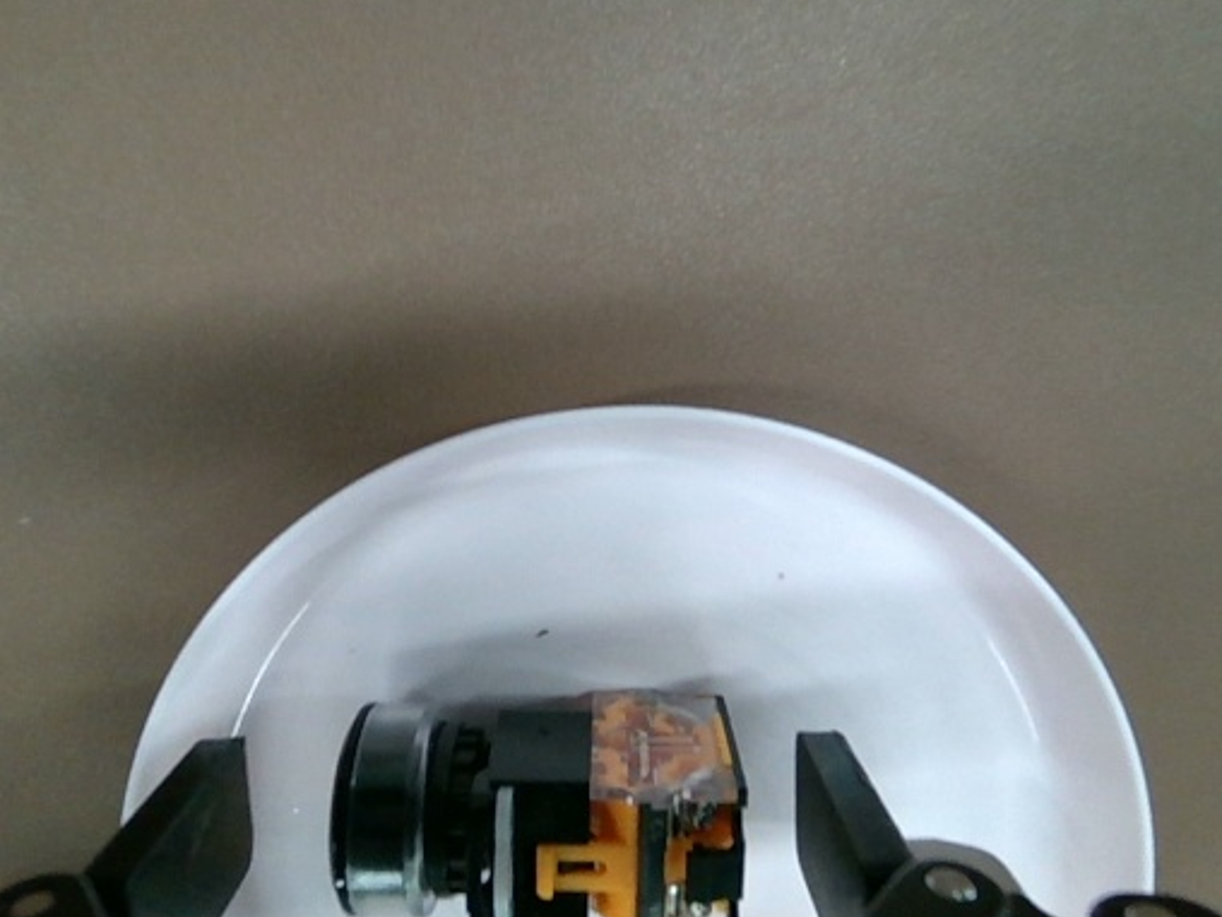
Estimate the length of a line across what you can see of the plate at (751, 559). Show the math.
Real size ≈ 16.6 cm
Edges: (159, 696), (1114, 696)
Size in pixels = 1114 − 159 = 955 px
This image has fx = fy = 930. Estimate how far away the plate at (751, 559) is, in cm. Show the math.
Distance = focal length × real size / size in pixels = 930 × 16.6 / 955 = 16.2 cm
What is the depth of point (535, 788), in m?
0.148
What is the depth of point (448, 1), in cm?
15.9
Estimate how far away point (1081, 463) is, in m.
0.172
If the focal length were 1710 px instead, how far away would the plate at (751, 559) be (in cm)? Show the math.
Distance = focal length × real size / size in pixels = 1710 × 16.6 / 955 = 29.7 cm
